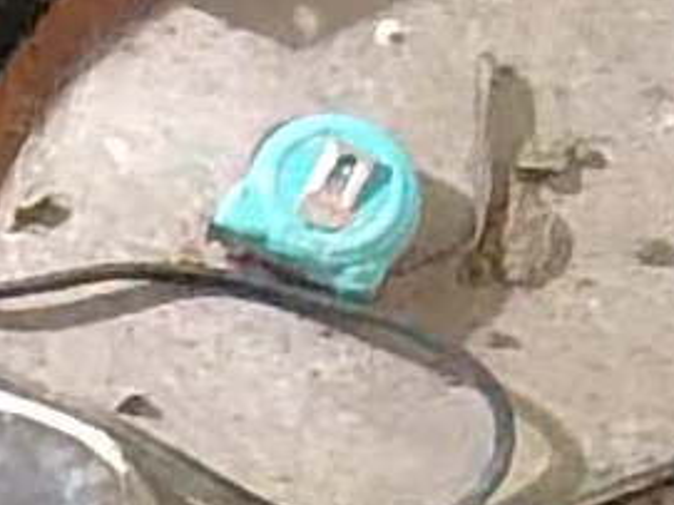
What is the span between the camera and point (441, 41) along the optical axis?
0.673 metres

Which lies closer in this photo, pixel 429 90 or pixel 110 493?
pixel 110 493

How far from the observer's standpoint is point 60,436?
573mm

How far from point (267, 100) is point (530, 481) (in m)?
0.187

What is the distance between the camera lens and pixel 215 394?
0.613 metres

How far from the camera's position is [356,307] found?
24.49 inches

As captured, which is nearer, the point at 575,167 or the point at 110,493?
the point at 110,493

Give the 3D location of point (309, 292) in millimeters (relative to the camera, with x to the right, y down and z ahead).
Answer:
(-11, 15, 623)

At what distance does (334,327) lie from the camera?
2.048 ft

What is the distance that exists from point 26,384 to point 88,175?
0.089 m

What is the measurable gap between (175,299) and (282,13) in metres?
0.135

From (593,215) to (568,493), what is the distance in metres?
0.114

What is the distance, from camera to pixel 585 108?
26.51 inches

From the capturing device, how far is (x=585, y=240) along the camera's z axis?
65.1 cm

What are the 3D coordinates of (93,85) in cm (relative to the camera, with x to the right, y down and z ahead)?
(-9.8, -6.7, 65.3)

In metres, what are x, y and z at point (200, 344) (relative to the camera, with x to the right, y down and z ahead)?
(-0.052, 0.035, 0.619)

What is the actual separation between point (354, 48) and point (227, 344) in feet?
0.457

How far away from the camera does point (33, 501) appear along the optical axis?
1.817 feet

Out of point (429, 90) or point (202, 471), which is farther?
point (429, 90)

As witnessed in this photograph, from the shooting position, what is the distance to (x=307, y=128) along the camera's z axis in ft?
2.056

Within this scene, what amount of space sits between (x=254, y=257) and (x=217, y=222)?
20 mm
